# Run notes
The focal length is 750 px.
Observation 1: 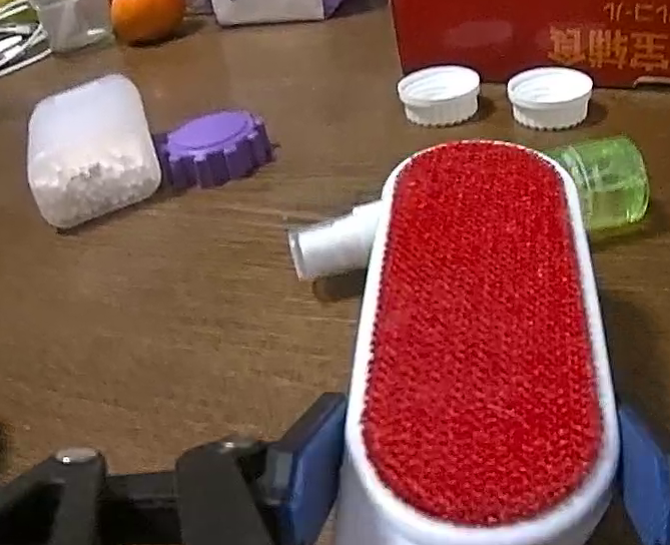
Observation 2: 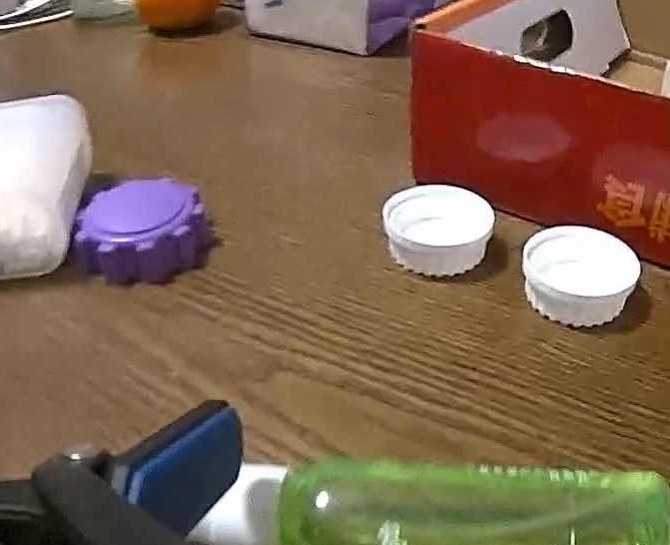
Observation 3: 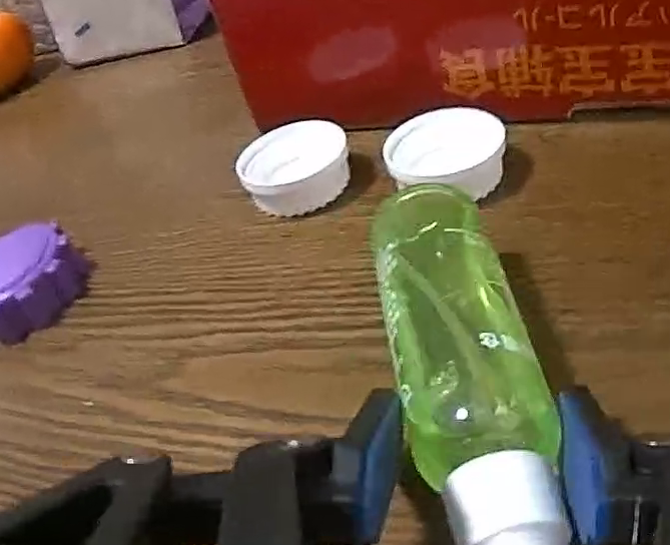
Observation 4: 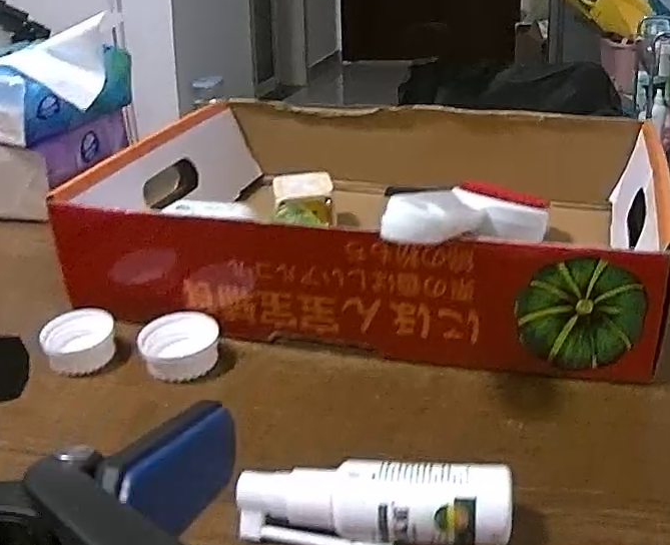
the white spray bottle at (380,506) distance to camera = 24.2 cm.
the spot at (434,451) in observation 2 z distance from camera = 20.5 cm.
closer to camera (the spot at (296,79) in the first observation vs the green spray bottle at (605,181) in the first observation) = The green spray bottle at (605,181) in the first observation.
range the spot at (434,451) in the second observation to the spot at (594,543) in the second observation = 8.3 cm.
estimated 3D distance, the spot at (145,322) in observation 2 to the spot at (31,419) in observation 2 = 5.5 cm.
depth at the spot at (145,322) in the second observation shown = 25.6 cm.
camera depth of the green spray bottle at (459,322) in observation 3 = 14.0 cm.
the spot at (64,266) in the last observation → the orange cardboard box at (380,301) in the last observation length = 18.8 cm.
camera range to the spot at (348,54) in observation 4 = 480.7 cm.
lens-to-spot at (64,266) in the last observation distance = 40.8 cm.
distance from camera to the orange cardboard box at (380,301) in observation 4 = 34.5 cm.
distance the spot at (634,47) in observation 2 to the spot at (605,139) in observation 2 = 23.2 cm.
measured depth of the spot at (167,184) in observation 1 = 36.3 cm.
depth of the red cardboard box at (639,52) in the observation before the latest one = 22.9 cm.
